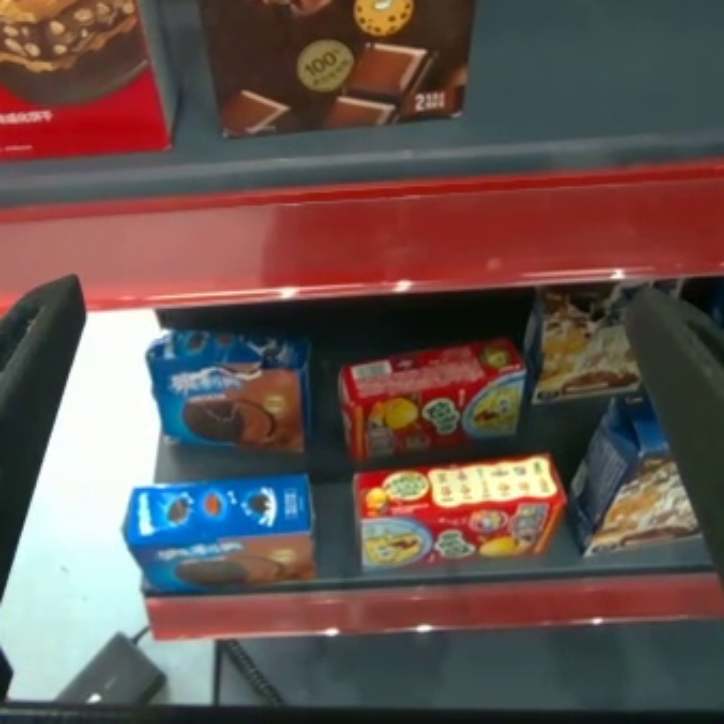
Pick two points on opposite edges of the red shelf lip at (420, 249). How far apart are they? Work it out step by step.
Real size ≈ 3.9 cm
Edges: (417, 183), (423, 290)
Apparent size = √((423 - 417)² + (290 - 183)²) = 107 px
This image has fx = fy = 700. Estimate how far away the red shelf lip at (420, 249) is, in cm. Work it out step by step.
Depth = focal length × real size / apparent size = 700 × 3.9 / 107 = 25.5 cm
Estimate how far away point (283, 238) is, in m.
0.242
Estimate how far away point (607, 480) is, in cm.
47.7
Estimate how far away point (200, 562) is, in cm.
50.1
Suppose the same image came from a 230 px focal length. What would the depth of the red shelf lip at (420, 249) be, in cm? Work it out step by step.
Depth = focal length × real size / apparent size = 230 × 3.9 / 107 = 8.4 cm
